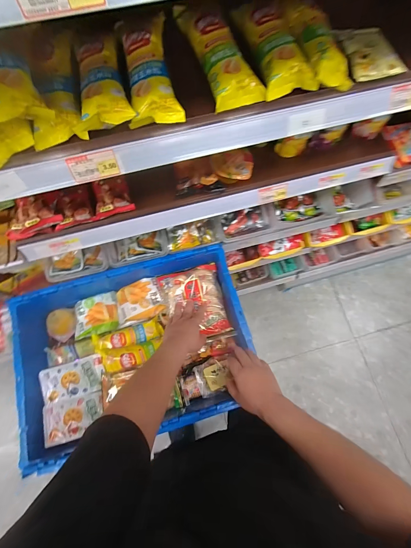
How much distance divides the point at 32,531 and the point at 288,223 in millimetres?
752

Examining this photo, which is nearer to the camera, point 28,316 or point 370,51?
point 370,51

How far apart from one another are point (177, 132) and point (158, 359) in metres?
0.396

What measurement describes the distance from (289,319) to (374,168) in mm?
898

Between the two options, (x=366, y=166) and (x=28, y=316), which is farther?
(x=28, y=316)

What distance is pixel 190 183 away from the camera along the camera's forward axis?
0.570 m

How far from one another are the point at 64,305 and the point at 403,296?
1.610 metres

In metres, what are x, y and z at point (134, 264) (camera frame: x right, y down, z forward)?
(-0.187, -0.025, 0.699)

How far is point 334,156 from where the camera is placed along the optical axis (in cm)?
66.5

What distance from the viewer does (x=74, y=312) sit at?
2.562 ft

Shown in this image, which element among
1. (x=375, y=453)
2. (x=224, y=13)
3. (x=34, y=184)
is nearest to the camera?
(x=34, y=184)

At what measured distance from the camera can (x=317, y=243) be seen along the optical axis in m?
1.056

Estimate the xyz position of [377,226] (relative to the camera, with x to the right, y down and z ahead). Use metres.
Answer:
(0.677, -0.188, 1.039)

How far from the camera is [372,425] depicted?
1256 mm

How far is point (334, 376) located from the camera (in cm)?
132.2

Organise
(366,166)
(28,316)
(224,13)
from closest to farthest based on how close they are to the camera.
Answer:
(224,13), (366,166), (28,316)

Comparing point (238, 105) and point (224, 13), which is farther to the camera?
point (224, 13)

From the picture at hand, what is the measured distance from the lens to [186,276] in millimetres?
780

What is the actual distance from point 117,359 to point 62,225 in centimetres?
37.2

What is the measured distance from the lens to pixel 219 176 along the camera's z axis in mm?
560

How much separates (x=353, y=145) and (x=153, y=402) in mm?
726

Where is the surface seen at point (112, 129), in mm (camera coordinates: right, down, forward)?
(-136, -212, 387)

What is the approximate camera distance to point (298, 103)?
41.9 cm
